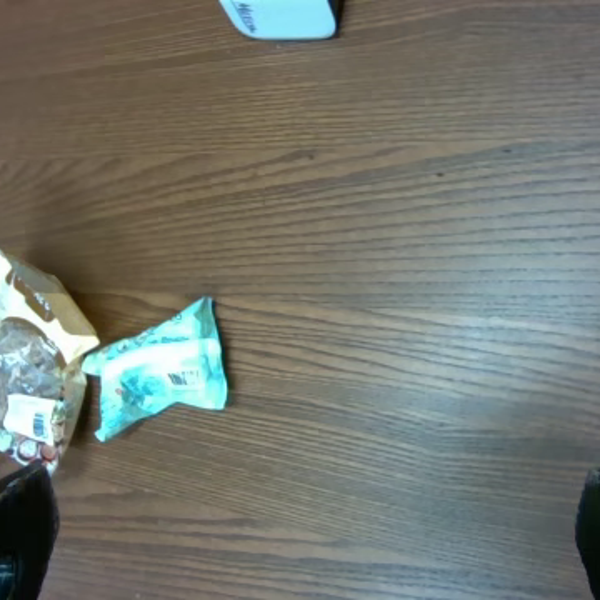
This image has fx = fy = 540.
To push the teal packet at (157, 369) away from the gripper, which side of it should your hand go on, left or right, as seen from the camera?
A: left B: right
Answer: B
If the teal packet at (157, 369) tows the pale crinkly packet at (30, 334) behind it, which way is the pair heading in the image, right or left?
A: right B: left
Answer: A
